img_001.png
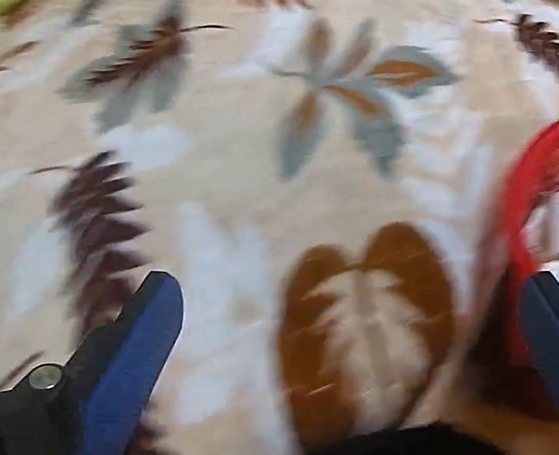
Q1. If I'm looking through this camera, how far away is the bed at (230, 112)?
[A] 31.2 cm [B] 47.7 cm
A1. A

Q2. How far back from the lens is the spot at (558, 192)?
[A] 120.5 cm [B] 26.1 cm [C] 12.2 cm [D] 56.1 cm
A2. B

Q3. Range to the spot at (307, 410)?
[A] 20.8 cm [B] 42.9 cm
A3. A

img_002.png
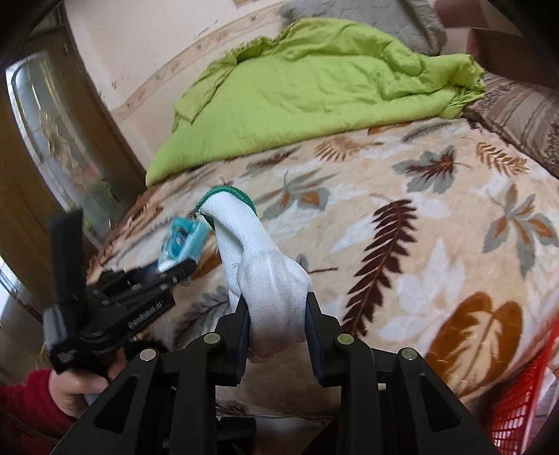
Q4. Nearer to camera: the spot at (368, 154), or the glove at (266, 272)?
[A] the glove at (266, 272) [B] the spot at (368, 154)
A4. A

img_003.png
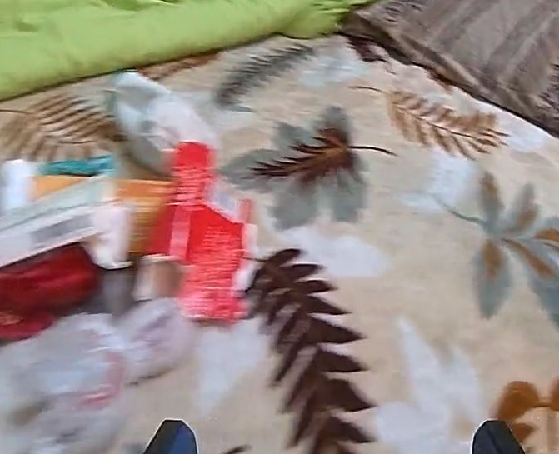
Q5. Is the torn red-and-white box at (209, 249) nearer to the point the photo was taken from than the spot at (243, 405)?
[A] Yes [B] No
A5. B

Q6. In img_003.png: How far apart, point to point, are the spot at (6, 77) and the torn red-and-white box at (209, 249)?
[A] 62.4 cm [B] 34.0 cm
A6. B

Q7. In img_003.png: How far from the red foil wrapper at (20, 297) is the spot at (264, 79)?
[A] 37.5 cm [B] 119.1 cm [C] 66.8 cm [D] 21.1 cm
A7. A

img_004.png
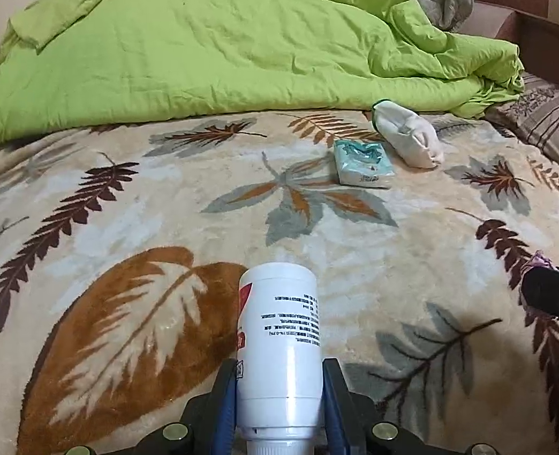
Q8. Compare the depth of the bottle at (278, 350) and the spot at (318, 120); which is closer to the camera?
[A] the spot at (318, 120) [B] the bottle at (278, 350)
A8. B

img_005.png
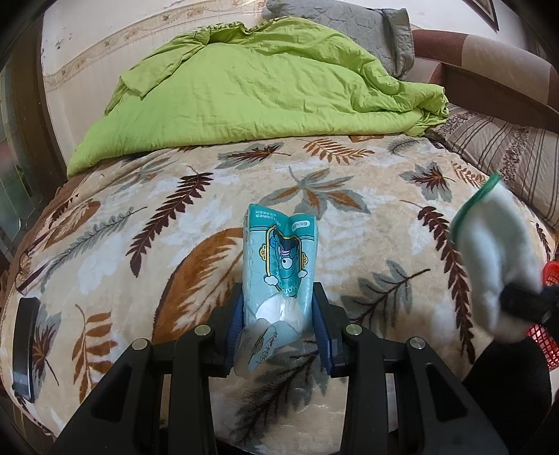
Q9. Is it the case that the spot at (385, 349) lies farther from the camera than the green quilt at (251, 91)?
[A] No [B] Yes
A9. A

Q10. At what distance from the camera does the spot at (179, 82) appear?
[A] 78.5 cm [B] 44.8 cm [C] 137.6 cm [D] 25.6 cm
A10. B

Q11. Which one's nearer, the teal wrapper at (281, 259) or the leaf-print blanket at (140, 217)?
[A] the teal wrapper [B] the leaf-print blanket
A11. A

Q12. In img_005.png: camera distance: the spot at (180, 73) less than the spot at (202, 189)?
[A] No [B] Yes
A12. A

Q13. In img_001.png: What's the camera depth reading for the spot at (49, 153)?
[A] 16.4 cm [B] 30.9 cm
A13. B

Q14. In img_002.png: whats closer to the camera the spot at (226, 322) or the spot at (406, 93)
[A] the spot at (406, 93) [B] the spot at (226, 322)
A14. B

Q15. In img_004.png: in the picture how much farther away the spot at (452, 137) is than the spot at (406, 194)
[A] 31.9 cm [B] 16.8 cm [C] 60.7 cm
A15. B

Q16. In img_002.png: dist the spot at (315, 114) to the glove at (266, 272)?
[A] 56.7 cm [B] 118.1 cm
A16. A

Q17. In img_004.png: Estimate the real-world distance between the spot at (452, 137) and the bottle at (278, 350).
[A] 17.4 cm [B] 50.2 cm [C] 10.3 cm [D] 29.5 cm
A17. B

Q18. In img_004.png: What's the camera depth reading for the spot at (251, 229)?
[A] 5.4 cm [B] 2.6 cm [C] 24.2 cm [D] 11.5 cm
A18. C

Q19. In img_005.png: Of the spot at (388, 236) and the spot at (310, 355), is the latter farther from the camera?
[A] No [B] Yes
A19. A

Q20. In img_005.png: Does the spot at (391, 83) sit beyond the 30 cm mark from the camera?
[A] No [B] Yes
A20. B

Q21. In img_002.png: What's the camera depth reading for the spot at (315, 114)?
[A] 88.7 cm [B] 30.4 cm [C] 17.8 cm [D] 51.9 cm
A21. D

